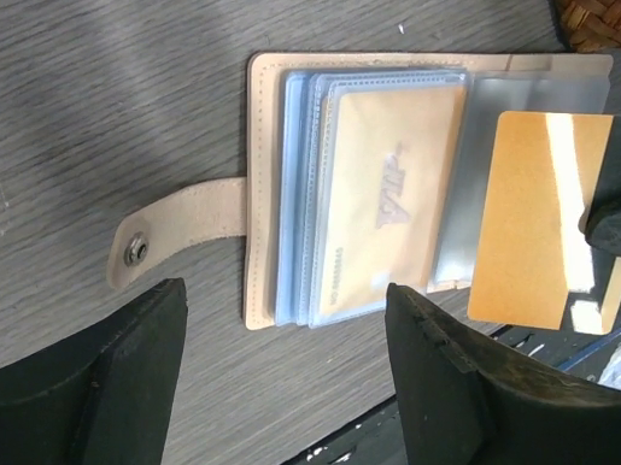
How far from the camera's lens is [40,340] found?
170 mm

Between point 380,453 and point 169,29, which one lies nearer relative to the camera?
point 169,29

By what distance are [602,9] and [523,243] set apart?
3.39 inches

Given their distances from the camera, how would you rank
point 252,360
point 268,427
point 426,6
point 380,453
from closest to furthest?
point 426,6, point 252,360, point 268,427, point 380,453

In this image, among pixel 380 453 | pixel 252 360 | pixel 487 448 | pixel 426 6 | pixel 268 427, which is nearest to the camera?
pixel 487 448

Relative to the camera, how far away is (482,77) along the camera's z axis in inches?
7.65

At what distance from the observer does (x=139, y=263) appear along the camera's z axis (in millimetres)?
149

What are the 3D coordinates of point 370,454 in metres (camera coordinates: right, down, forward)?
(0.032, 0.120, 0.282)

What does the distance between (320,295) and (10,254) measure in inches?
4.16

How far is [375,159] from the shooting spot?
18.3 centimetres

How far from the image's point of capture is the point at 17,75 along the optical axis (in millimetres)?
134

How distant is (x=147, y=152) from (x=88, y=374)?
0.092 meters

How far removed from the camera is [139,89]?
149 millimetres

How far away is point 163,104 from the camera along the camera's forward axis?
15.4 centimetres

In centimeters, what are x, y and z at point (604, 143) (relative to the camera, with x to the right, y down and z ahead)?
(9.7, -2.9, 17.4)

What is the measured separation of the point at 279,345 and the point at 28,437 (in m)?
0.160

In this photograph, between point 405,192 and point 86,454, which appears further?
point 405,192

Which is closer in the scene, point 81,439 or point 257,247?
point 81,439

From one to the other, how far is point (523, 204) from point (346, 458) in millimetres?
165

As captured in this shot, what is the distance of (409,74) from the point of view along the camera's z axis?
0.176 m

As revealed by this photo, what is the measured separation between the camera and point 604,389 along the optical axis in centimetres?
7.6

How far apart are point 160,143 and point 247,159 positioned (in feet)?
0.095

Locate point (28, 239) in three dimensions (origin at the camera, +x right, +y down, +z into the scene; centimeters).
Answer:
(-8.5, 0.2, 15.4)
